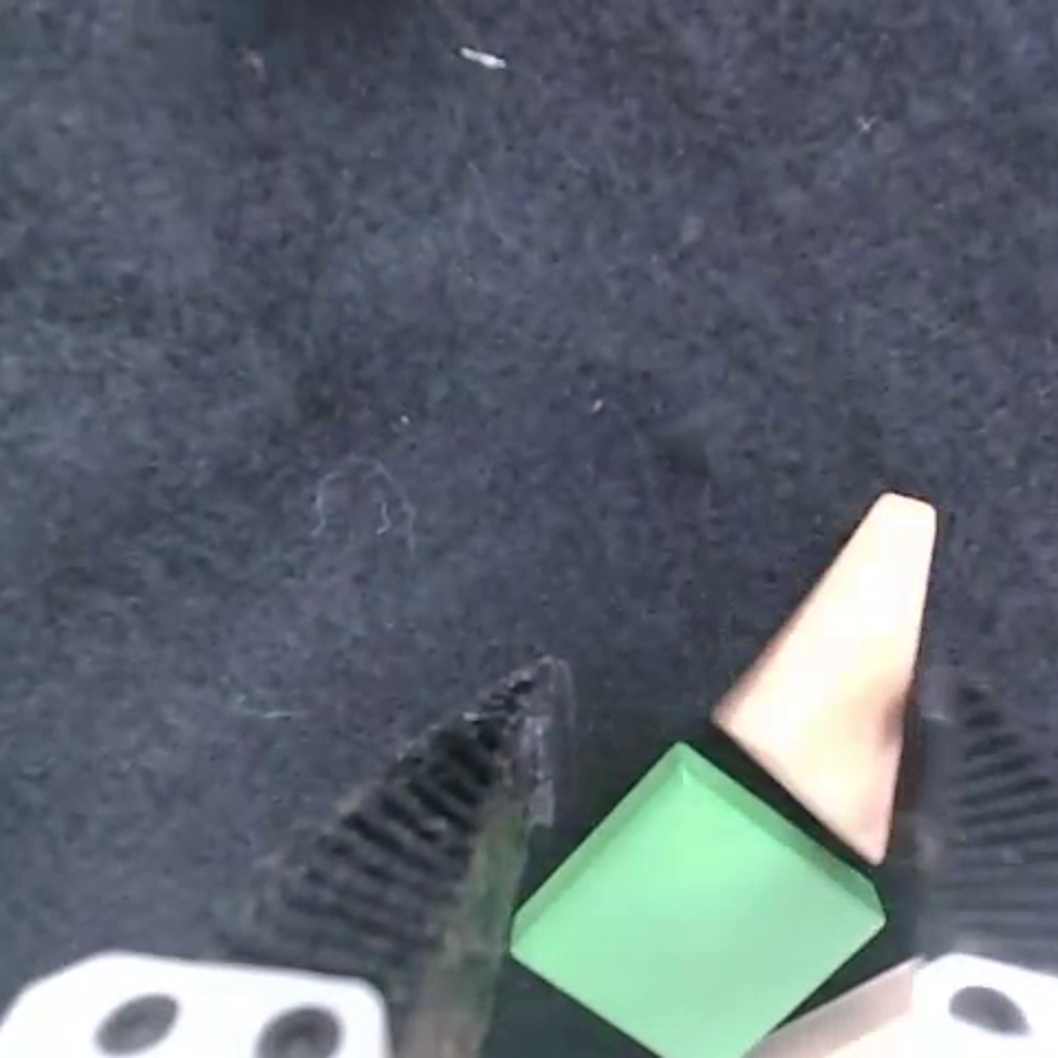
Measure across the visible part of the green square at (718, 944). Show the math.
True size ≈ 3.4 cm
Endpoints: (596, 829), (790, 1012)
Size in the image = √((790 − 596)² + (1012 − 829)²) = 267 px
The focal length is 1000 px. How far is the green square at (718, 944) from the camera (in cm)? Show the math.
Depth = focal length × true size / size in the image = 1000 × 3.4 / 267 = 12.7 cm
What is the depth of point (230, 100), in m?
0.11
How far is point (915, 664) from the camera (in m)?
0.13
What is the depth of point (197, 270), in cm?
11.9
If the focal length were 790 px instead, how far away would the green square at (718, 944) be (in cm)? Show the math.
Depth = focal length × true size / size in the image = 790 × 3.4 / 267 = 10.1 cm
